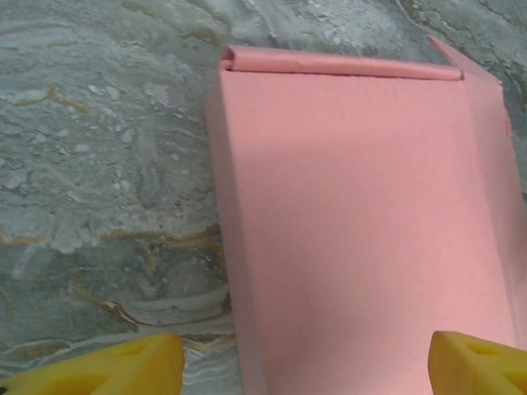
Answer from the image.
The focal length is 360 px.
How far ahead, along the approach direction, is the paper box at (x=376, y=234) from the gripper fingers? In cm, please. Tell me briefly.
About 4.2 cm along the axis.
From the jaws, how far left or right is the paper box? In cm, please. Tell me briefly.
Just about 2.5 cm to the right.
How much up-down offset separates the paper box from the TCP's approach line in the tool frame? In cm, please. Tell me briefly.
That's 1.2 cm up, gripper frame.
